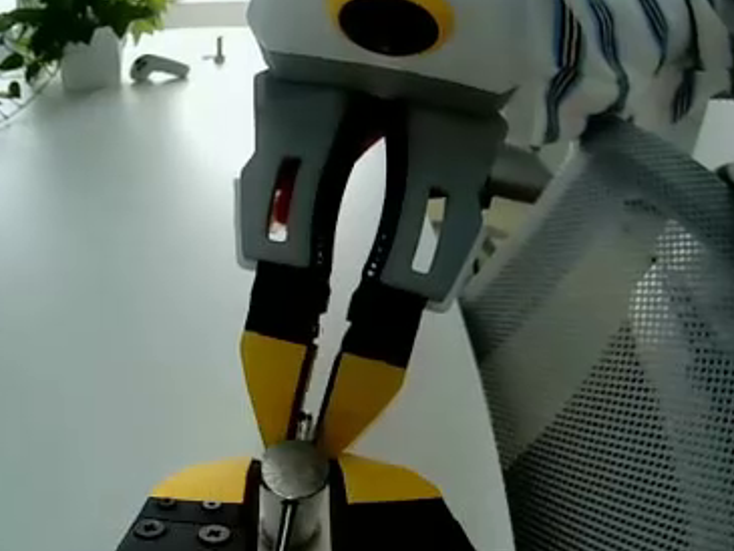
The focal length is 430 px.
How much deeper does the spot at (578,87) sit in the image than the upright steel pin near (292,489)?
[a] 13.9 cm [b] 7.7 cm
b
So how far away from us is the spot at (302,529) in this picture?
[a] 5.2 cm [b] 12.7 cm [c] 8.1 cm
b
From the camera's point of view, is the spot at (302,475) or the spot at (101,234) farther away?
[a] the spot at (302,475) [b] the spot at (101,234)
b
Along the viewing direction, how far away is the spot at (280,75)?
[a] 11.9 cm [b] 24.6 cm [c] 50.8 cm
a
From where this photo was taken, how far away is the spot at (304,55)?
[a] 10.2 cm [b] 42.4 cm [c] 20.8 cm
a
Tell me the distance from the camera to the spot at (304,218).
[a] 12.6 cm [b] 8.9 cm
a
